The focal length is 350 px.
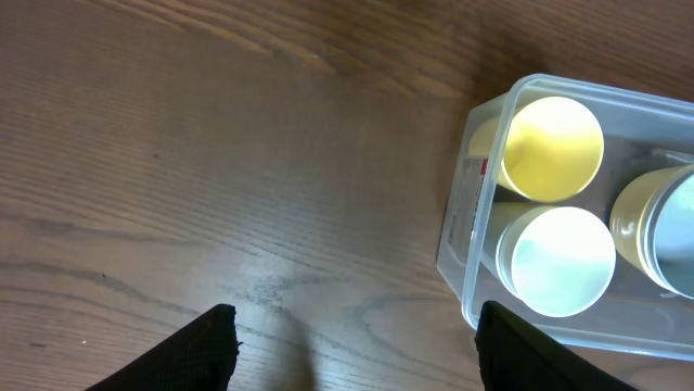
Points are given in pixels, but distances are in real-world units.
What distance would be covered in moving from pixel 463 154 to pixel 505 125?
88mm

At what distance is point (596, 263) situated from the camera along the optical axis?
243mm

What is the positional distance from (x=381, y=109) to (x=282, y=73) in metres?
0.094

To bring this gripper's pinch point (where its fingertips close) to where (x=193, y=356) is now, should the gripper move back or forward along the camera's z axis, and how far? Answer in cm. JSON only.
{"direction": "back", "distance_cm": 2.3}

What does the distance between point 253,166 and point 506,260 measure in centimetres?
22.3

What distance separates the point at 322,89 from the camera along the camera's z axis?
0.317 meters

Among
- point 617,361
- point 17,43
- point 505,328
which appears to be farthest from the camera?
point 617,361

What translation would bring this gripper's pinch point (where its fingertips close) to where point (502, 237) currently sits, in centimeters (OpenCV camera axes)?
(11.3, -0.4, 16.2)

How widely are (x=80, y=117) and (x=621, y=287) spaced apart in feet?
1.807

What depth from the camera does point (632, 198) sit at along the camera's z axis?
325mm

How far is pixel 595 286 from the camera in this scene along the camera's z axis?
0.244 m

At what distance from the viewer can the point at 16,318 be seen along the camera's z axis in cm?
31.9

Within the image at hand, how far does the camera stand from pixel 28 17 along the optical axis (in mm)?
290

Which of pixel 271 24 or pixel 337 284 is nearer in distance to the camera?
pixel 271 24

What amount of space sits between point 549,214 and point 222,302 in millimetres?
288

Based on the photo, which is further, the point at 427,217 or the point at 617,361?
the point at 617,361

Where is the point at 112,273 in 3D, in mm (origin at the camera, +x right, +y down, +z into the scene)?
(-219, 71, 322)

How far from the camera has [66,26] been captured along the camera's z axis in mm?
293

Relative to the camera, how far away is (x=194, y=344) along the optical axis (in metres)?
0.073

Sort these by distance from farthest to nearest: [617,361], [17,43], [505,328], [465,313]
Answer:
[617,361]
[17,43]
[465,313]
[505,328]

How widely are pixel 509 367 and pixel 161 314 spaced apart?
33.9 centimetres

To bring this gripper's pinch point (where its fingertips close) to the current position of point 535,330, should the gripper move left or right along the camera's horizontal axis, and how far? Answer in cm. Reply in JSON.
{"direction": "right", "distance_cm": 4.1}

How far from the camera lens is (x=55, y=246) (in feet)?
1.031

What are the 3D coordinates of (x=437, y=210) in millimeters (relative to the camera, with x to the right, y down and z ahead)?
(85, 14, 341)

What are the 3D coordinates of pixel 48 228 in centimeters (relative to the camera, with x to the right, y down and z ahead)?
(-27.0, 2.9, 31.2)

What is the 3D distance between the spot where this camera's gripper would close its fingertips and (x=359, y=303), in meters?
0.261

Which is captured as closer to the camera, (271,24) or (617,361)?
(271,24)
